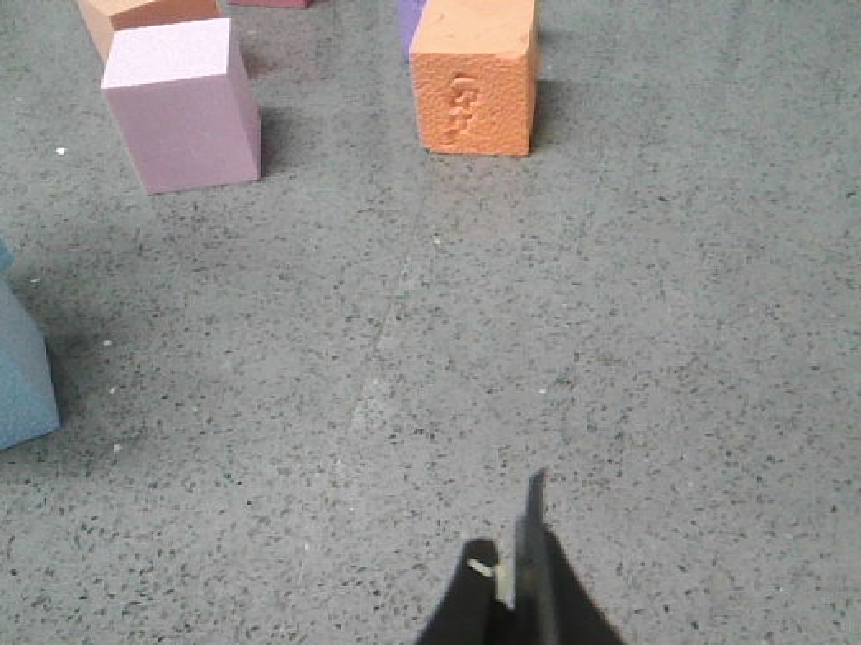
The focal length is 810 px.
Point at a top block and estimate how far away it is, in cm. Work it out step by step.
Pixel: (475, 56)
Opposite edges: (413, 77), (535, 77)
Size in the image = 535 - 413 = 122 px
True size ≈ 6.3 cm
Depth = focal length · true size / size in the image = 810 · 6.3 / 122 = 41.8 cm
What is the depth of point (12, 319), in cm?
32.9
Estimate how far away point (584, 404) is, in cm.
33.2
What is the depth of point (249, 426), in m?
0.332
